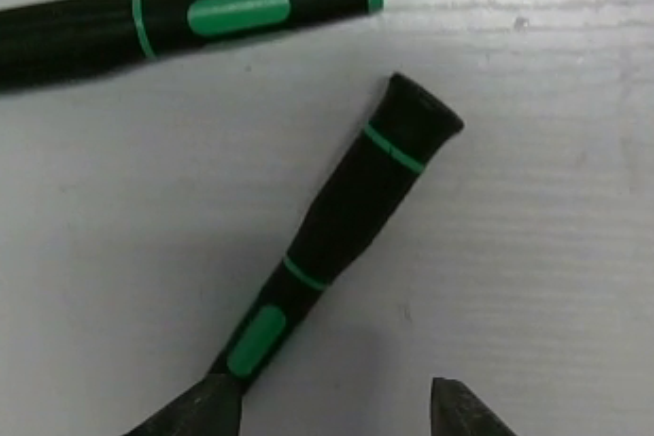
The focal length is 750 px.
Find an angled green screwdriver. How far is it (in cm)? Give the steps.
Pixel: (335, 212)
Edge pixels: (248, 384), (431, 95)
Size in the image = sqrt((431 - 248)**2 + (384 - 95)**2) = 342 px
True size ~ 8.2 cm
Distance = focal length * true size / size in the image = 750 * 8.2 / 342 = 18.0 cm
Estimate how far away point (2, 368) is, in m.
0.191
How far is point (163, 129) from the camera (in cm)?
17.0
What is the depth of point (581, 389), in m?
0.192
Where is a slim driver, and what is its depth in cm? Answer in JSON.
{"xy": [146, 19], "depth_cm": 15.0}
